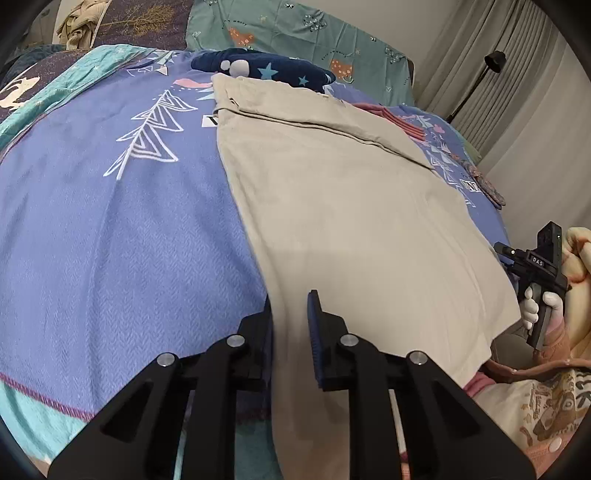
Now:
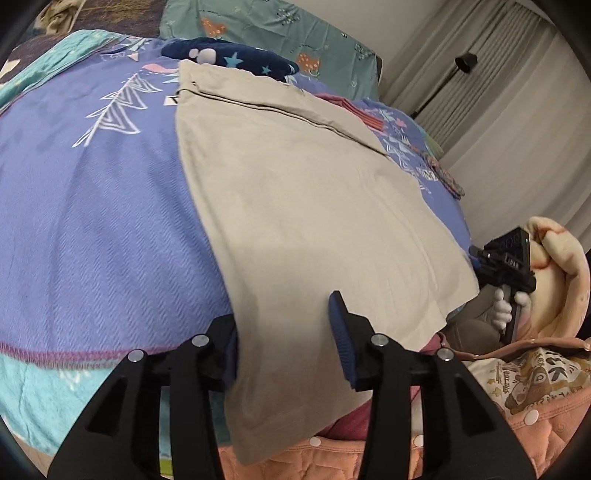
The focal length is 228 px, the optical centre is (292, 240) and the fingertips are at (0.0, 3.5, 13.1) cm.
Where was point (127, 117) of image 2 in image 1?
[163, 142]
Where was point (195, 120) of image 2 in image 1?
[239, 146]
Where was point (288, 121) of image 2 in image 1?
[335, 140]
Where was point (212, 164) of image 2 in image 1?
[265, 200]
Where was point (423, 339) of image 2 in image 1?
[471, 371]
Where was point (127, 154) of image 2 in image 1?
[168, 189]
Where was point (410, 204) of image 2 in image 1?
[460, 227]
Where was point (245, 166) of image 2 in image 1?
[300, 201]
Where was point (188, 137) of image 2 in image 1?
[236, 169]
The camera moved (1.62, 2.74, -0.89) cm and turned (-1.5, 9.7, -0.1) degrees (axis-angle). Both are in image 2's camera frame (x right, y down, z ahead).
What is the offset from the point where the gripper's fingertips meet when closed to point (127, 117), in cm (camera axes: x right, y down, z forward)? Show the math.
Match in image 1: (163, 142)
Lens distortion: too large to triangulate
Depth ≈ 16.4 cm
Right of the camera ≈ -17.2 cm
Down from the camera ≈ -12.8 cm
Offset = (right, down, depth) − fingertips = (-17.2, -12.8, 16.4) − (0.0, 3.5, 13.1) = (-17.2, -16.3, 3.3) cm
Would the fingertips close on that exact spot? no
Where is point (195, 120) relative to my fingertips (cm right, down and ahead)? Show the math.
Match in image 1: (239, 146)
Lens distortion: too large to triangulate
Depth ≈ 19.1 cm
Right of the camera ≈ -9.8 cm
Down from the camera ≈ -12.0 cm
Offset = (right, down, depth) − fingertips = (-9.8, -12.0, 19.1) − (0.0, 3.5, 13.1) = (-9.8, -15.5, 6.0) cm
Would the fingertips close on that exact spot? no
